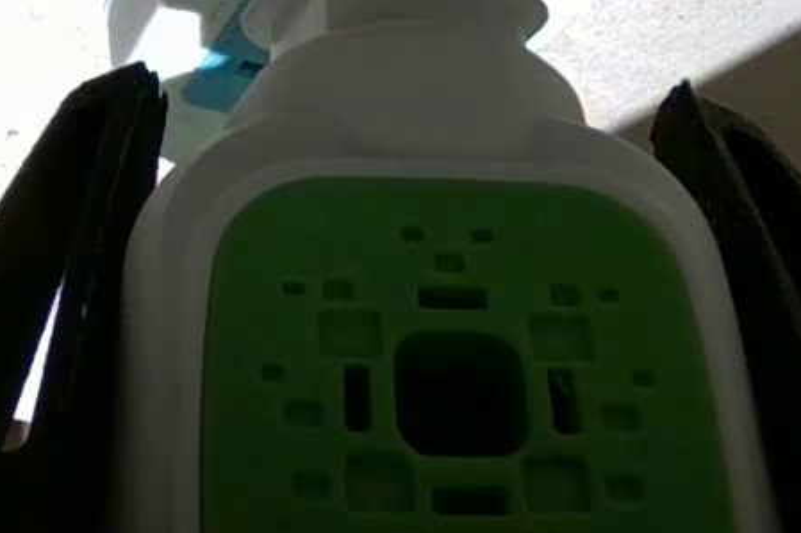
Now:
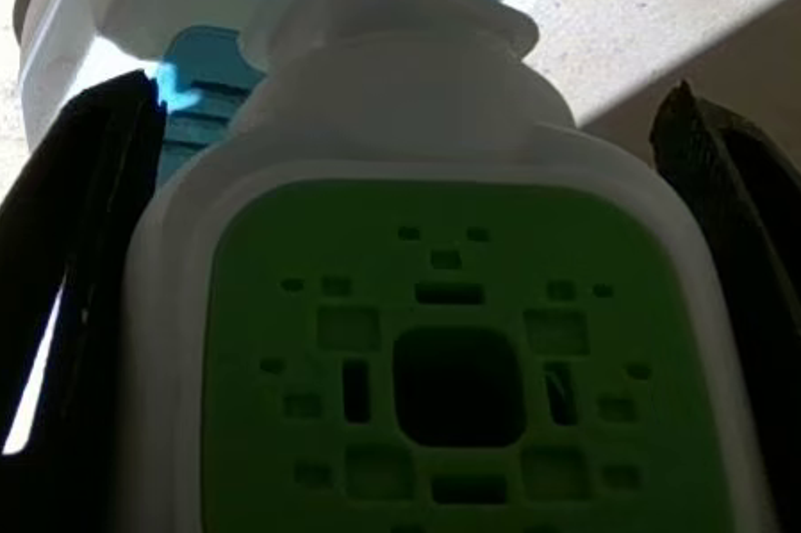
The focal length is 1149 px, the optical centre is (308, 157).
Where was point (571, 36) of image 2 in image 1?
out of view
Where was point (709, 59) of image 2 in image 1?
out of view
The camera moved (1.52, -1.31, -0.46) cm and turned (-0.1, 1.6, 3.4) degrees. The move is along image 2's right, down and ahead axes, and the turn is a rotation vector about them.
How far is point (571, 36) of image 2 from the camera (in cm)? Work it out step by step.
In image 1: out of view, so can't triangulate
Depth ≈ 20.1 cm
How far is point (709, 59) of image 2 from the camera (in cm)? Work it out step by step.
In image 1: out of view, so can't triangulate
Depth ≈ 21.5 cm
